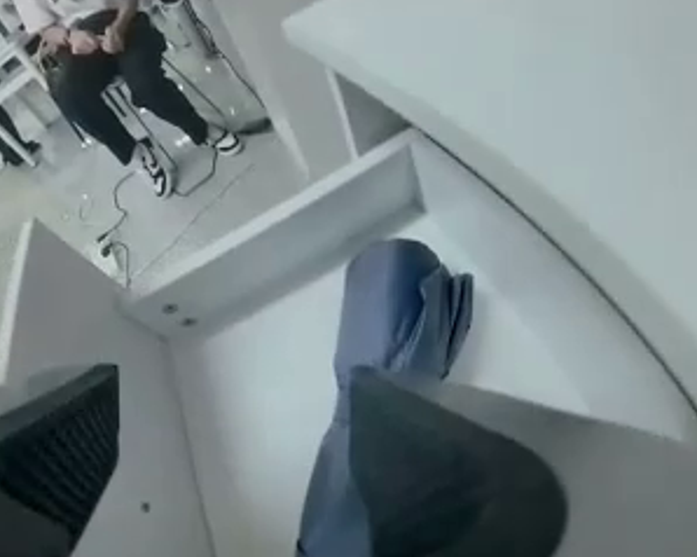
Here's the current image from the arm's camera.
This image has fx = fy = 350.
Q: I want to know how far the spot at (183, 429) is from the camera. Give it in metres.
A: 0.291
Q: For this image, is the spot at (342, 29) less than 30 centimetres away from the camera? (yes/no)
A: Yes.
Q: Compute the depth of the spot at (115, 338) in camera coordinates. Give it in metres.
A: 0.244
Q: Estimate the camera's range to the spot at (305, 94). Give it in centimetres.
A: 86.1
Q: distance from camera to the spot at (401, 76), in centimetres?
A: 13.8
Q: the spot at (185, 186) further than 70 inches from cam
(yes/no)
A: No.
